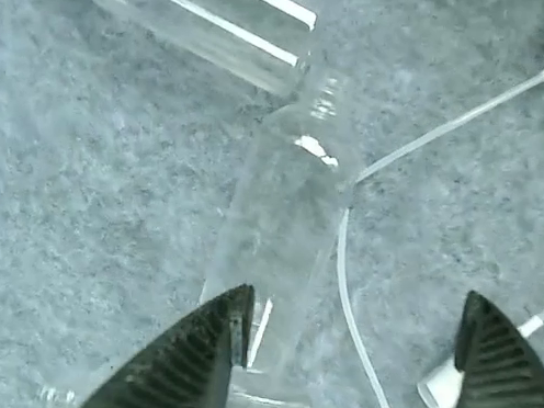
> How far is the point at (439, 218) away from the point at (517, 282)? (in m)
0.043
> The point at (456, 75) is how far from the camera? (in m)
0.196
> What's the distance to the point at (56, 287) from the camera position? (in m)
0.221
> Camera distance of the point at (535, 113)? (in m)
0.195
